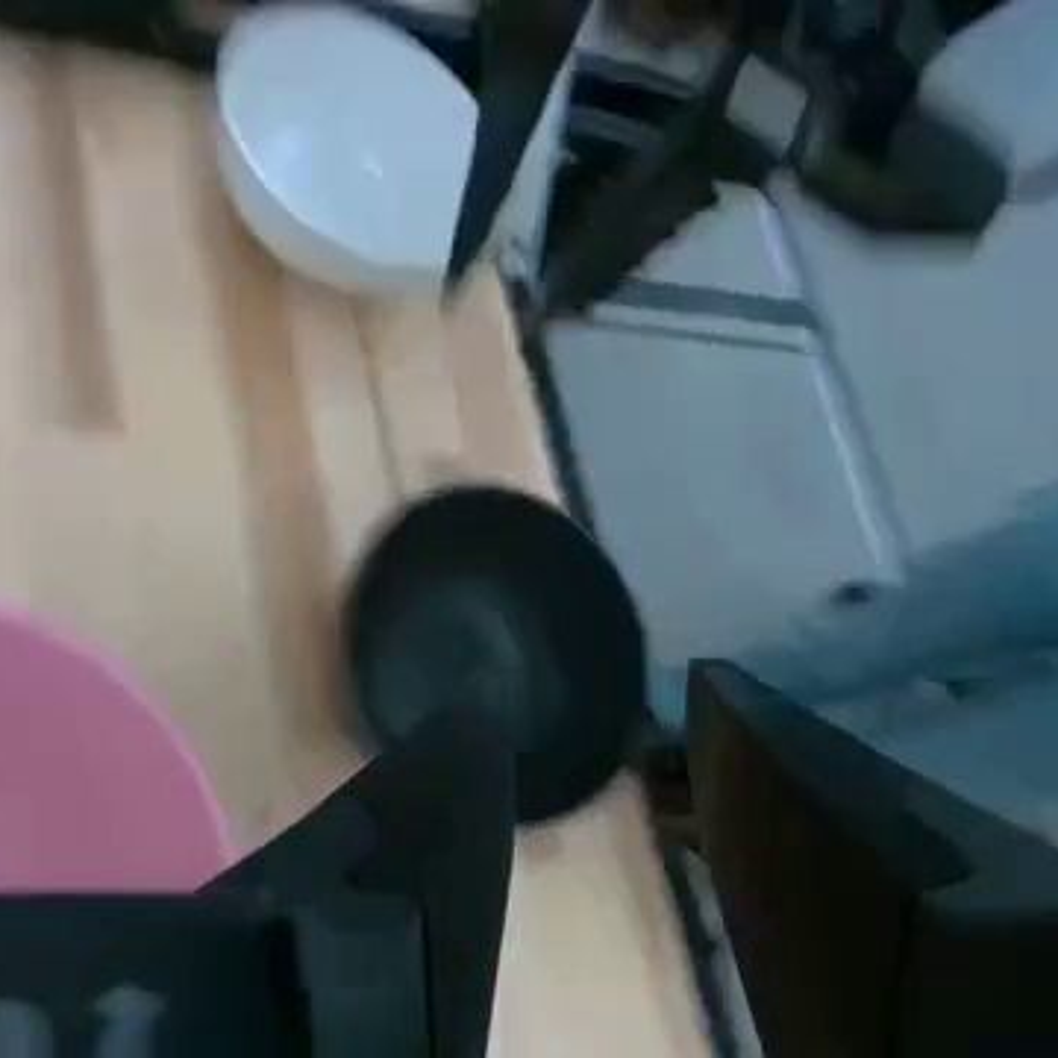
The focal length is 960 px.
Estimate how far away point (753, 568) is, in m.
1.897
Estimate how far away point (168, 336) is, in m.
0.454
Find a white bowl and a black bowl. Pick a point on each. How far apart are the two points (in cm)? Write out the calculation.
White bowl: at (345, 107), depth ≈ 49.2 cm
Black bowl: at (489, 615), depth ≈ 46.0 cm
Difference in the image plane ≈ 27.2 cm
Depth difference = 49.2 - 46.0 = 3.2 cm
Straight-line distance = √(difference in the image plane² + depth difference²) = √(27.2² + 3.2²) = 27.4 cm
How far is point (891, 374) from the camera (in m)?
2.435
